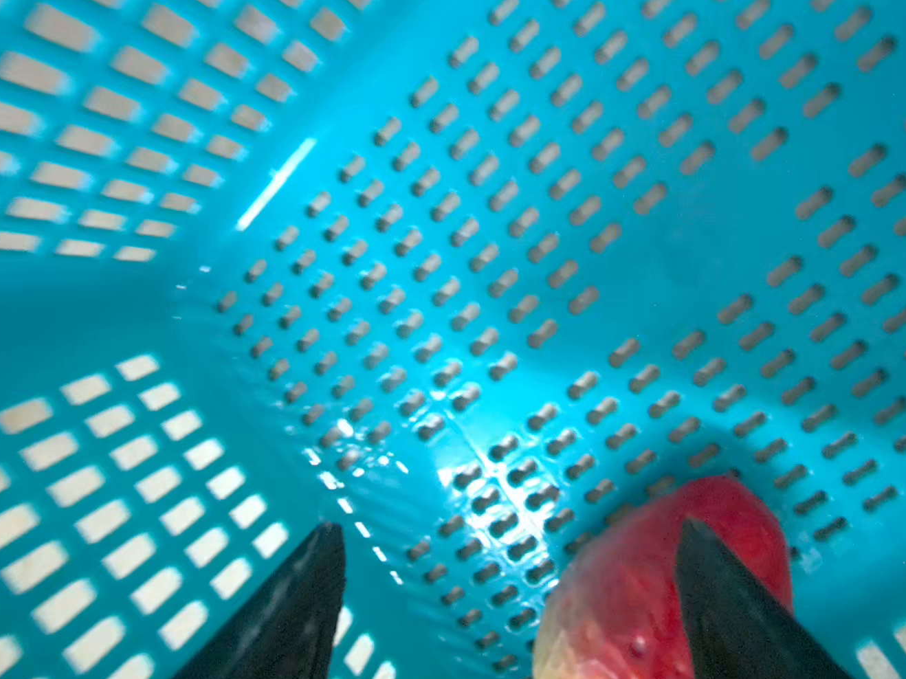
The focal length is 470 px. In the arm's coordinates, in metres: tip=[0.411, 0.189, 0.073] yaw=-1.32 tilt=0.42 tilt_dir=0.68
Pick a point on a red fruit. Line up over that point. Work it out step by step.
Red fruit: at (611, 641)
Spot straight below the gripper: (536, 444)
Offset right in the image ≈ 0.023 m
Offset up in the image ≈ -0.037 m
Image right, in the arm's axes = (cos(yaw), sin(yaw)) = (cos(-1.32), sin(-1.32)) = (0.248, -0.969)
Image up, in the arm's axes = (-sin(yaw), cos(yaw)) = (0.969, 0.248)
Move = offset right * image right + offset up * image up = 0.023 * (0.248, -0.969) + (-0.037) * (0.969, 0.248) = (-0.030, -0.031) m
Target = tip + move = (0.411, 0.189) + (-0.030, -0.031) = (0.381, 0.158) m
Distance to move = sqrt((-0.030)^2 + (-0.031)^2) = 0.043 m
Lined up already (within 0.02 m)? 0.043 >= 0.02, so no
